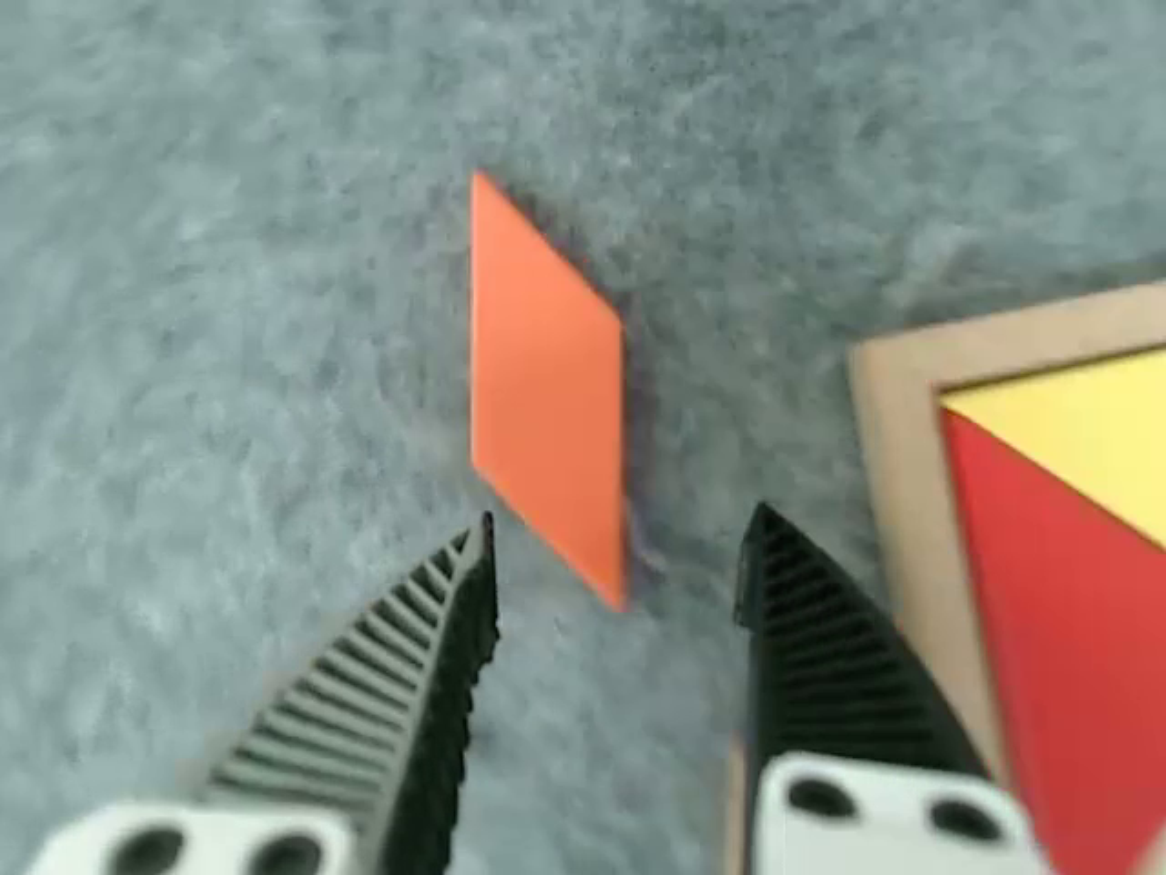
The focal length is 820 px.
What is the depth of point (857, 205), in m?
0.149
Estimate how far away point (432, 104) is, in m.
0.159
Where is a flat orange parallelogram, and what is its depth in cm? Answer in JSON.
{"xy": [543, 385], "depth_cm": 14.8}
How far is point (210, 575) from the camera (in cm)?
15.1
